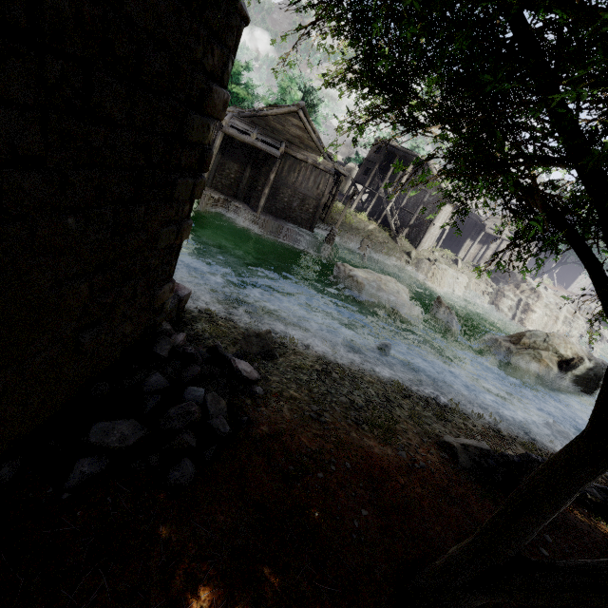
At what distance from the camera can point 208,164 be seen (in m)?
4.98

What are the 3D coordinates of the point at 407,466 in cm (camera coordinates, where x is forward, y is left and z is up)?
(652, -221, -350)

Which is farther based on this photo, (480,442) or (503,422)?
(503,422)

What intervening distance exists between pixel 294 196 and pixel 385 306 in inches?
536

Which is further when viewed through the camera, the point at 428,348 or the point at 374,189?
the point at 374,189

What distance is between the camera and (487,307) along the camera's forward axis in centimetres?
3209

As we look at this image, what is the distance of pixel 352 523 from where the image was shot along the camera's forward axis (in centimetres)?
474

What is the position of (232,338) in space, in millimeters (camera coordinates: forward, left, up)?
(9500, 2241, -1084)

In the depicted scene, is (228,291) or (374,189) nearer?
(228,291)

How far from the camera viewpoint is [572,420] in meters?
16.4

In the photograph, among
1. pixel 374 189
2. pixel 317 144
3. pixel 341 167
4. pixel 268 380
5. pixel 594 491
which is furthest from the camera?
pixel 374 189

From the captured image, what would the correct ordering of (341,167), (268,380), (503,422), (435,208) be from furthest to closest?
(435,208) → (341,167) → (503,422) → (268,380)

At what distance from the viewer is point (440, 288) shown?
103 ft

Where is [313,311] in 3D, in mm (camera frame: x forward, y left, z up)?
(15969, -474, -374)

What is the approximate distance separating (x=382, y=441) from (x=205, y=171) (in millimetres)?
6760

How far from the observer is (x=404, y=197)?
124ft

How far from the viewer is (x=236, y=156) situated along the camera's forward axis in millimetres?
25109

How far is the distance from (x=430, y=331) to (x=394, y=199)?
21.3 metres

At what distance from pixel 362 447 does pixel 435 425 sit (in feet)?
12.6

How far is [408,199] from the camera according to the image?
37594 millimetres

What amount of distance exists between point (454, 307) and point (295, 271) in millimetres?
16689

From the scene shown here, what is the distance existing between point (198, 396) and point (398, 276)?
2668cm

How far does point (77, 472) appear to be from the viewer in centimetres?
386
